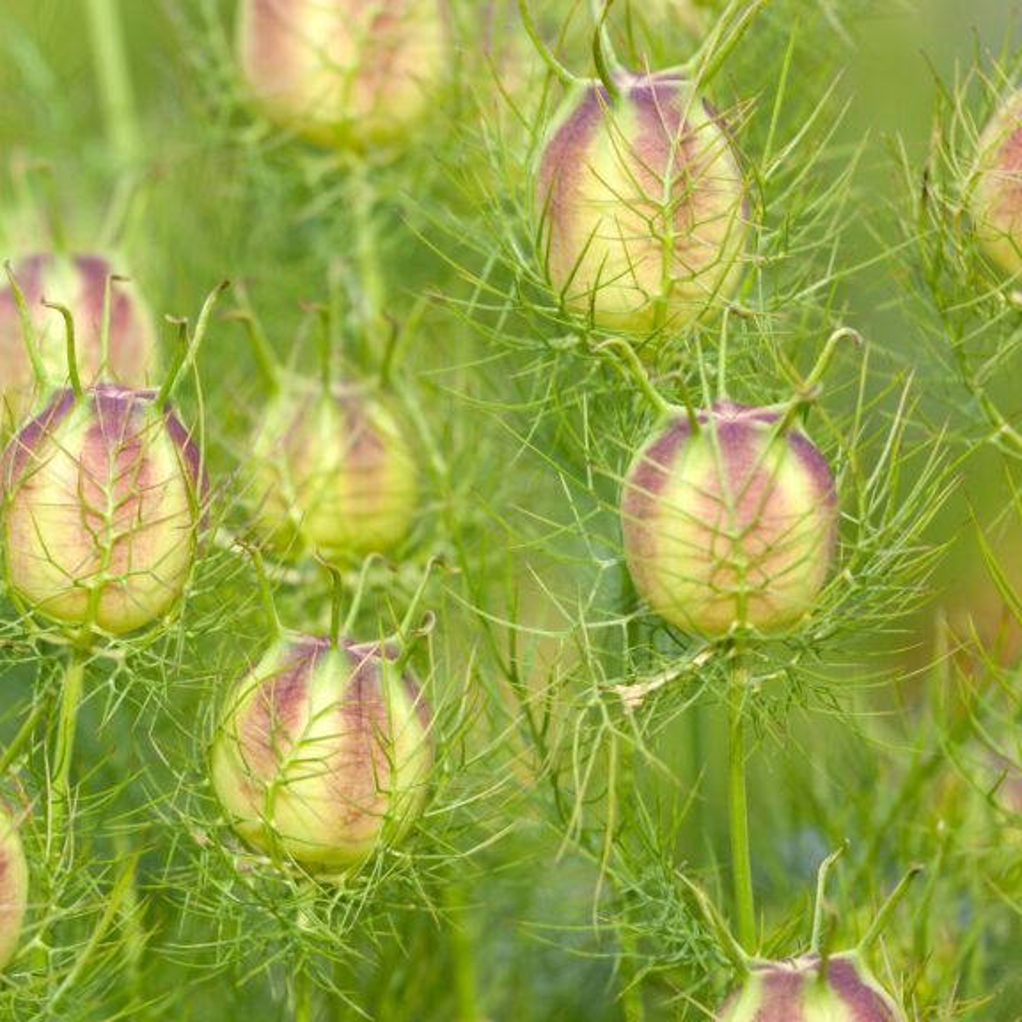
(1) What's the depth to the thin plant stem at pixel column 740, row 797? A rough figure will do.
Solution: 342 mm
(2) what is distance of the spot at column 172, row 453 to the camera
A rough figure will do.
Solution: 342 mm
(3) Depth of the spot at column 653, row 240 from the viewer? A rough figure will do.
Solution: 346 mm
